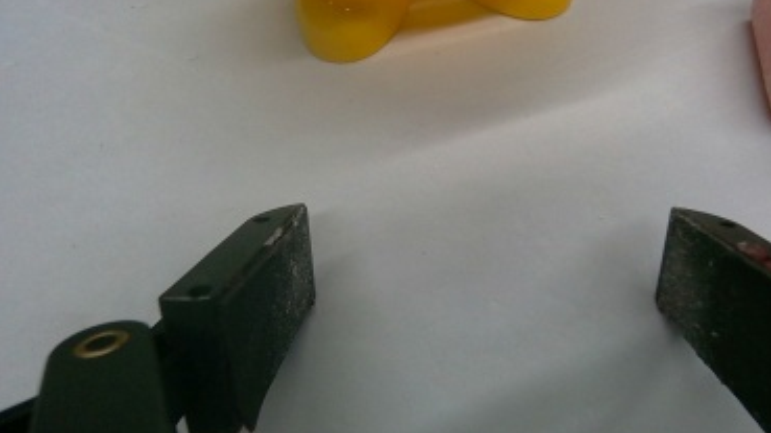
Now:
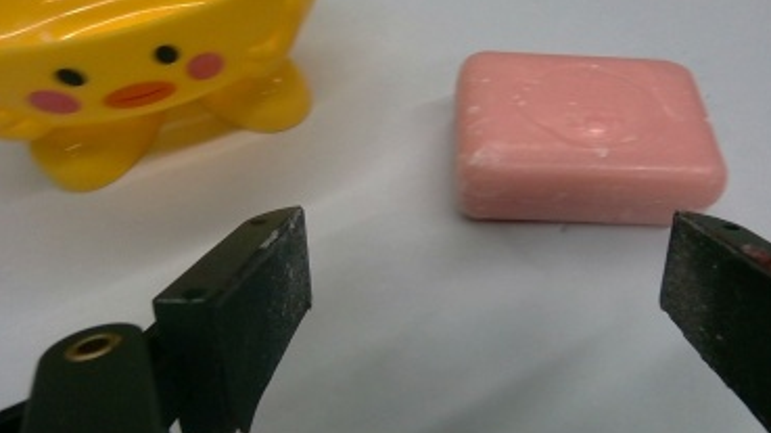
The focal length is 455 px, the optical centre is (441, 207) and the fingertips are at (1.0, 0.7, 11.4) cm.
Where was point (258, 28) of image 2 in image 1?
out of view
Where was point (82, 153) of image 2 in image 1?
[353, 15]
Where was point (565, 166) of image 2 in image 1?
out of view
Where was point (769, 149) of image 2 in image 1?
out of view
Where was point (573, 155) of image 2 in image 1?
out of view
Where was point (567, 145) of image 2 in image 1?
out of view
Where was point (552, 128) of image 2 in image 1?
out of view
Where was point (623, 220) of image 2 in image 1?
out of view
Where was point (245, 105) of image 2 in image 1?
out of view
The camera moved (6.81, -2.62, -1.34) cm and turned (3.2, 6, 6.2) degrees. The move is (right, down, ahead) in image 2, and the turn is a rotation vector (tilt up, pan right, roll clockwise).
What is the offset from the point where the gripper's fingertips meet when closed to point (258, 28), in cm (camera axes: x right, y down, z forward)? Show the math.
Same point in image 1: out of view, so can't triangulate
Estimated depth ≈ 11.9 cm
Right of the camera = (x − centre x) × depth / focal length = (258 − 441) × 11.9 / 455 = -4.8 cm
Down from the camera = (y − centre y) × depth / focal length = (28 − 207) × 11.9 / 455 = -4.7 cm
Offset = (right, down, depth) − fingertips = (-4.8, -4.7, 11.9) − (1.0, 0.7, 11.4) = (-5.8, -5.4, 0.5) cm
Between the fingers? no
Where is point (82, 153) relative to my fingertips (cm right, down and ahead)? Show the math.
Same point in image 1: (353, 15)
Lens distortion: small
Corrected for the turn = (353, 15) rotated by (-3.2, -6, -6.2) degrees = (286, 52)
Disparity in x = 286 − 82 = 204 px
Pixels from centre = 286 − 441 = -155 px
Depth = (focal length × move right − pixels from centre × move ahead) / disparity = (455 × 6.81 − (-155) × (-1.34)) / 204 = (3098.55 − 207.7) / 204 = 2890.85 / 204 = 14.2 cm
Right of the camera = (x − centre x) × depth / focal length = (82 − 441) × 14.2 / 455 = -11.2 cm
Down from the camera = (y − centre y) × depth / focal length = (153 − 207) × 14.2 / 455 = -1.7 cm
Offset = (right, down, depth) − fingertips = (-11.2, -1.7, 14.2) − (1.0, 0.7, 11.4) = (-12.2, -2.4, 2.8) cm
Between the fingers? no
